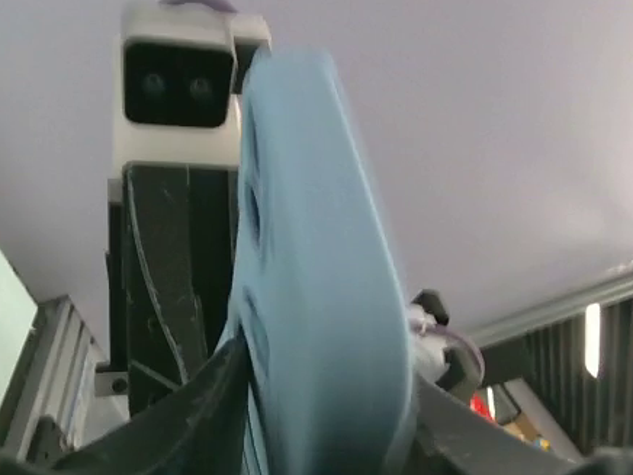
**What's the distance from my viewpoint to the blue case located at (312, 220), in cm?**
The blue case located at (312, 220) sits about 8.9 cm away.

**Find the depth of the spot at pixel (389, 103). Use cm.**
The spot at pixel (389, 103) sits about 72.7 cm away.

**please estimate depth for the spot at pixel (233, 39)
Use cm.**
21.6 cm.

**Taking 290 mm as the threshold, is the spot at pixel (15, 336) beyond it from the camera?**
yes

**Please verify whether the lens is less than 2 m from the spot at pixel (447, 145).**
yes

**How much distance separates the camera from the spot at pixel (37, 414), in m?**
Roughly 0.576 m from the viewpoint.

